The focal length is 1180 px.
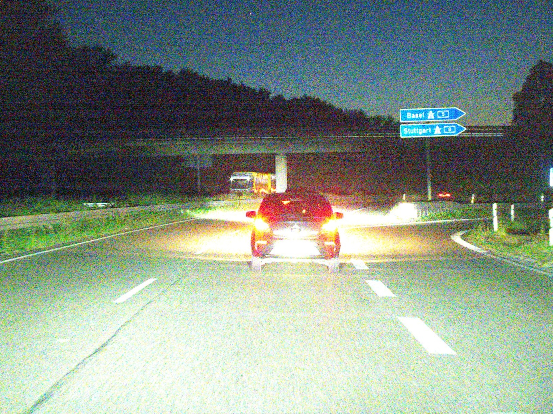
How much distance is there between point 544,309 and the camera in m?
15.5

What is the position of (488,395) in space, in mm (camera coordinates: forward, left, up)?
(8941, -1597, -1416)

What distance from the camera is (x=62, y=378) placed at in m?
9.44

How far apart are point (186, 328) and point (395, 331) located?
230 cm

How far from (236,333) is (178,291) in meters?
4.84

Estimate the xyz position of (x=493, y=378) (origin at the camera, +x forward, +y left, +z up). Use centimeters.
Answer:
(965, -176, -139)

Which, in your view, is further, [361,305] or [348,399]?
[361,305]

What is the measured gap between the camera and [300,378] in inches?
380

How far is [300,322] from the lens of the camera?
13.6m

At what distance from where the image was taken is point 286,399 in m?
8.66

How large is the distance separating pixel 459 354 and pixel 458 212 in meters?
54.3

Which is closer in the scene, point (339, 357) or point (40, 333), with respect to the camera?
point (339, 357)

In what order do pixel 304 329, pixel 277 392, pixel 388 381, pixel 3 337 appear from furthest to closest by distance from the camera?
pixel 304 329 → pixel 3 337 → pixel 388 381 → pixel 277 392

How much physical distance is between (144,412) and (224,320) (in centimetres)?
565

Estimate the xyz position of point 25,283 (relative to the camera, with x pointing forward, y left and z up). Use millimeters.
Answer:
(18451, 3914, -1185)

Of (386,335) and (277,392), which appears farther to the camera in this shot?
(386,335)

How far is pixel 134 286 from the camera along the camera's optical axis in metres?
17.9

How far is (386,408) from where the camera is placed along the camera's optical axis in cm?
833

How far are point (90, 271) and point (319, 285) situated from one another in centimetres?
477

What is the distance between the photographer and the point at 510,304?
16294 millimetres

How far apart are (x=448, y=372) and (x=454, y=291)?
8423 millimetres

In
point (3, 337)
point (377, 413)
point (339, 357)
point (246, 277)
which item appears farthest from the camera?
point (246, 277)

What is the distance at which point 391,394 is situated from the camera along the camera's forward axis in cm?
893
